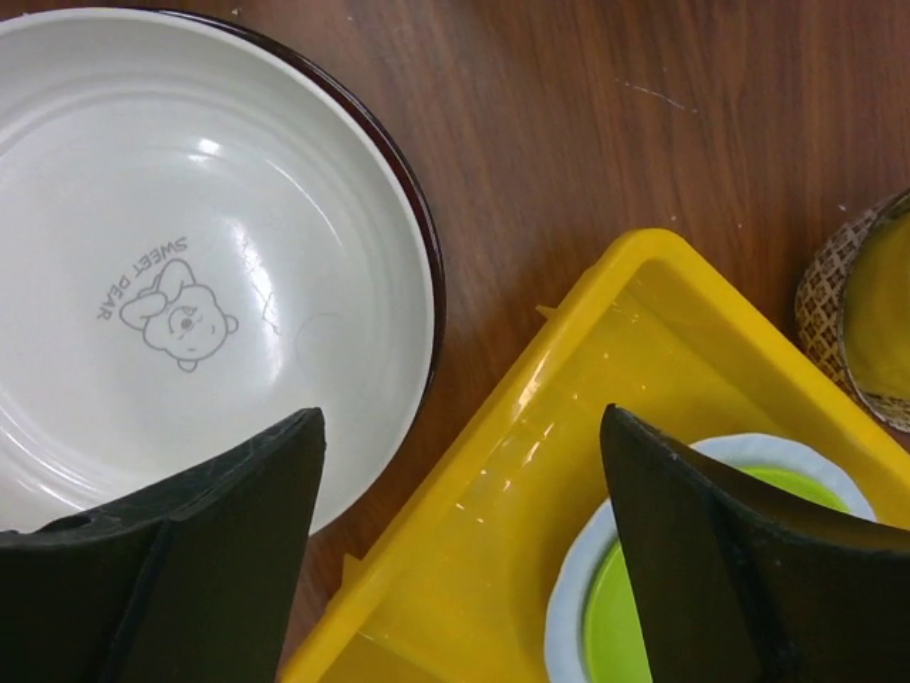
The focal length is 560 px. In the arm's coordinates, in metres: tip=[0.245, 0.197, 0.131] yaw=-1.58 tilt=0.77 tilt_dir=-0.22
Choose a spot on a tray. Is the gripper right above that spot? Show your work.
Tray: pixel (651, 335)
Going straight down, the gripper lands at: (430, 376)
Error right in the image ≈ 0.119 m
Error up in the image ≈ 0.007 m
Image right, in the arm's axes = (cos(yaw), sin(yaw)) = (cos(-1.58), sin(-1.58)) = (-0.009, -1.000)
Image up, in the arm's axes = (-sin(yaw), cos(yaw)) = (1.000, -0.009)
Move = error right × image right + error up × image up = 0.119 × (-0.009, -1.000) + 0.007 × (1.000, -0.009) = (0.006, -0.119) m
Goal = tip + move = (0.245, 0.197) + (0.006, -0.119) = (0.251, 0.078) m
Length of the move = √(0.006² + (-0.119)²) = 0.119 m
Lined up (within 0.02 m)? 0.119 ≥ 0.02, so no
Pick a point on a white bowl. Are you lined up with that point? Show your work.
White bowl: pixel (216, 269)
Going straight down, the gripper lands at: (430, 376)
Error right in the image ≈ -0.079 m
Error up in the image ≈ 0.040 m
Image right, in the arm's axes = (cos(yaw), sin(yaw)) = (cos(-1.58), sin(-1.58)) = (-0.009, -1.000)
Image up, in the arm's axes = (-sin(yaw), cos(yaw)) = (1.000, -0.009)
Move = error right × image right + error up × image up = -0.079 × (-0.009, -1.000) + 0.040 × (1.000, -0.009) = (0.041, 0.079) m
Goal = tip + move = (0.245, 0.197) + (0.041, 0.079) = (0.286, 0.276) m
Length of the move = √(0.041² + 0.079²) = 0.089 m
Lined up (within 0.02 m)? 0.089 ≥ 0.02, so no
